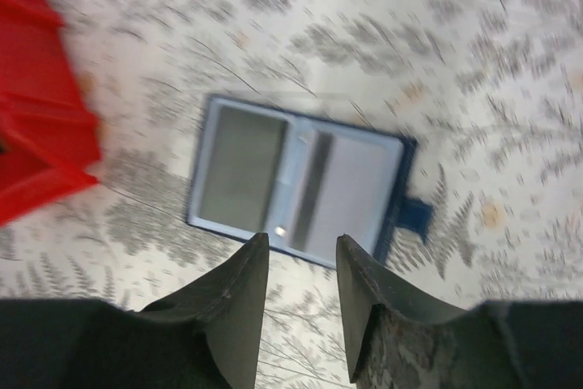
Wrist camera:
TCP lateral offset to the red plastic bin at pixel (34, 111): left 18 cm
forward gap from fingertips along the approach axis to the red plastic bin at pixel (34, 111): 12 cm
